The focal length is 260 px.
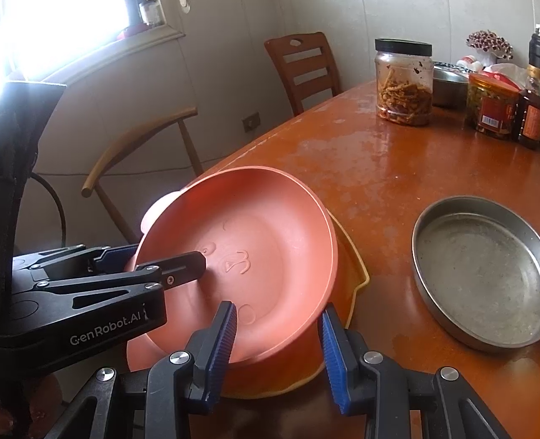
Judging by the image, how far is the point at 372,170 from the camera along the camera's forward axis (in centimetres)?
26.7

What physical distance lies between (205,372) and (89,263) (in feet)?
0.45

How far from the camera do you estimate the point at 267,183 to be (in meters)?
0.19

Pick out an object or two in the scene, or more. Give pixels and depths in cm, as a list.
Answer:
- round metal pan [485, 273]: 14.2 cm
- pink bear-shaped plate [276, 223]: 18.0 cm

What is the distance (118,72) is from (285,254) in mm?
908

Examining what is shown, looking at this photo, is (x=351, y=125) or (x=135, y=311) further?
(x=351, y=125)

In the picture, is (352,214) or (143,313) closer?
(143,313)

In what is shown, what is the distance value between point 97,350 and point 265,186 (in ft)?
0.49

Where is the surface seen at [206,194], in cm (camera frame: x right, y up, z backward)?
(-4.9, 2.0, -19.7)

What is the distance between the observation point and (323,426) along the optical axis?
0.10 meters

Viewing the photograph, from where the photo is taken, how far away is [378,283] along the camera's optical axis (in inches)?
6.44

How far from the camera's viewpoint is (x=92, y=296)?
8.6cm

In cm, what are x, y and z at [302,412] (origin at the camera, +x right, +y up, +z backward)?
(1.7, -10.4, -11.1)

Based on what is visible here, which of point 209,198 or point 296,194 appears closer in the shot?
point 296,194

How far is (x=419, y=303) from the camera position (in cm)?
14.4

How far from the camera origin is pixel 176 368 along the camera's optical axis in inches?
2.63

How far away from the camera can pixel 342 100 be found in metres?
0.47

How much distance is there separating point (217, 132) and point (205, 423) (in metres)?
1.14
